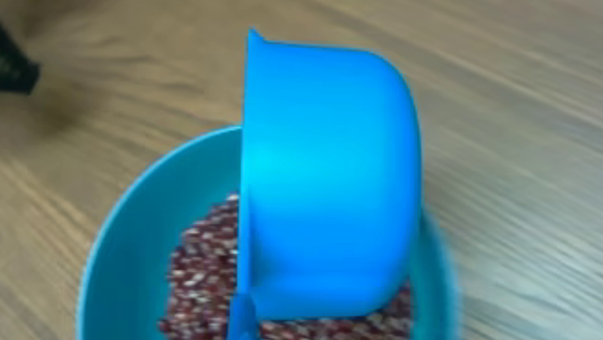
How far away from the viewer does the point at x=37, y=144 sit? Approximately 42.7 cm.
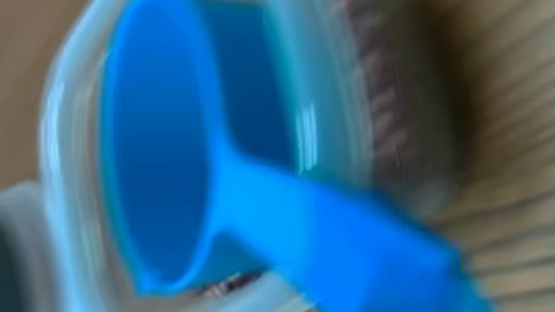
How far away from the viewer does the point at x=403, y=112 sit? Approximately 17.1 cm.
